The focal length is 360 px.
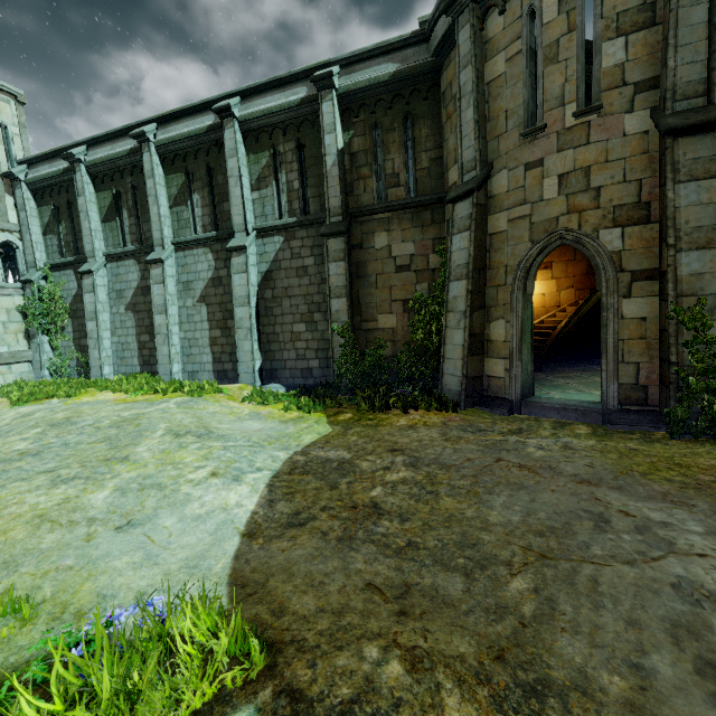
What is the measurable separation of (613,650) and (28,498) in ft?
20.9

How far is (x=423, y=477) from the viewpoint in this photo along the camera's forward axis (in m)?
5.32

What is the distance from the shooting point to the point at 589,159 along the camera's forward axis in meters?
7.22

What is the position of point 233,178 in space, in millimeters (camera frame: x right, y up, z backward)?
(-4309, 6203, -12367)

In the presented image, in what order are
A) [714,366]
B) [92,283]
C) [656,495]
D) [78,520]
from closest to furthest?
[78,520], [656,495], [714,366], [92,283]

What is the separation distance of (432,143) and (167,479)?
11.0 metres

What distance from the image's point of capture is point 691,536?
3.60m

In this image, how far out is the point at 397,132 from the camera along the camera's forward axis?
10914 millimetres

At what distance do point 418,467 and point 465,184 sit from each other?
23.1 ft

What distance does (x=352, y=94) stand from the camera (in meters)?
11.0

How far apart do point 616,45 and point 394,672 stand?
404 inches

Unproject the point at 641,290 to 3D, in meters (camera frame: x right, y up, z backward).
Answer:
(5.51, 1.31, -6.95)

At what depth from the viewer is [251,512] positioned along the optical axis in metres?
4.31

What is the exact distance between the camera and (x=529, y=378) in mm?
8703

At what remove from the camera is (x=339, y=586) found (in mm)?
3158

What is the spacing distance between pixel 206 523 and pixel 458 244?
26.5ft

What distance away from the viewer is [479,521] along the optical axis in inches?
162

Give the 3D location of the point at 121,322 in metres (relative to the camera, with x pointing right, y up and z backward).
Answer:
(-9.95, 1.48, -15.05)

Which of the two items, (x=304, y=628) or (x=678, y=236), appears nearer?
(x=304, y=628)

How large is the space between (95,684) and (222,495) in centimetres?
255

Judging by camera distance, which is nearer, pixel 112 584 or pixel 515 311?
pixel 112 584

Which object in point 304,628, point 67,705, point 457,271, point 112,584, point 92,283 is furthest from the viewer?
point 92,283

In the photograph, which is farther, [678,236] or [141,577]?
[678,236]
